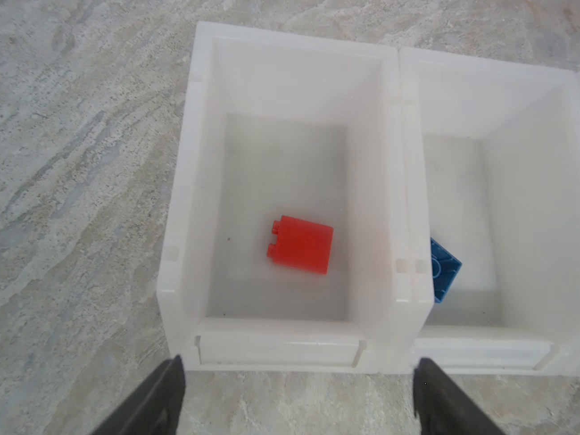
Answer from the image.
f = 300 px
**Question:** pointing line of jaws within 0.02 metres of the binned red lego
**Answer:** No.

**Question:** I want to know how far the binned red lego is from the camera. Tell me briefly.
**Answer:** Estimated at 0.209 metres.

